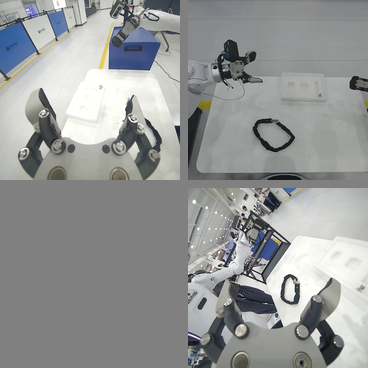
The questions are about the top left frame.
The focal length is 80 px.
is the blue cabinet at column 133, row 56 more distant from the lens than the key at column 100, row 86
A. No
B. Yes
B.
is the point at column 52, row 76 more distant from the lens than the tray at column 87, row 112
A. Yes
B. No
A.
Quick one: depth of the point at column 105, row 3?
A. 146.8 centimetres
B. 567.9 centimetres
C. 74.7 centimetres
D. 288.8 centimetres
B.
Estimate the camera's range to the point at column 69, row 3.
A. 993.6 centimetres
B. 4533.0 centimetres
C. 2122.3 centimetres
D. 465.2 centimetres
D.
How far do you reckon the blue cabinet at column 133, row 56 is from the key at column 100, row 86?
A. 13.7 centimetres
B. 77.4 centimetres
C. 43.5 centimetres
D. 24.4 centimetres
C.
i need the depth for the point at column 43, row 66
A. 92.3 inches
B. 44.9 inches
A.
